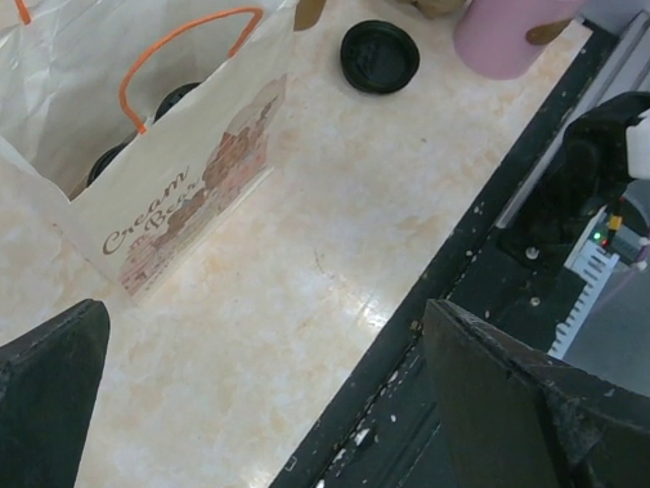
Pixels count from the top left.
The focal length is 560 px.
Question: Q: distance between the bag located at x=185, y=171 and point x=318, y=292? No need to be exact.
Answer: Around 23cm

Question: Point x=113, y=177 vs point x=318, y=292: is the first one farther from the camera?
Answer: Nope

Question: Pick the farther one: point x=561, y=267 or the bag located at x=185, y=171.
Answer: Point x=561, y=267

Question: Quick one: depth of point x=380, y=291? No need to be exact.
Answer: Around 59cm

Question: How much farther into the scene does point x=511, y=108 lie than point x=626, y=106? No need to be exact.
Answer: Around 17cm

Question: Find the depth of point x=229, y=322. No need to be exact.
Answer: Around 55cm

